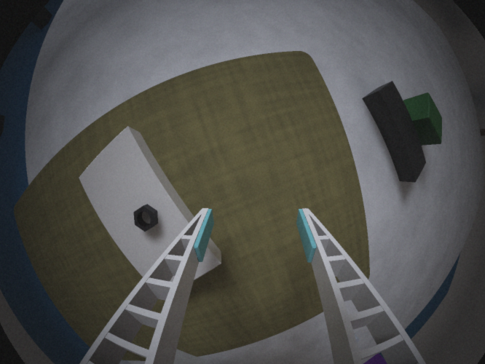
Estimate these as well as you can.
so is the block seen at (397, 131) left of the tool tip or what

No.

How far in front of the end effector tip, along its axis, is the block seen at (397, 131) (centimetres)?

5.5cm.

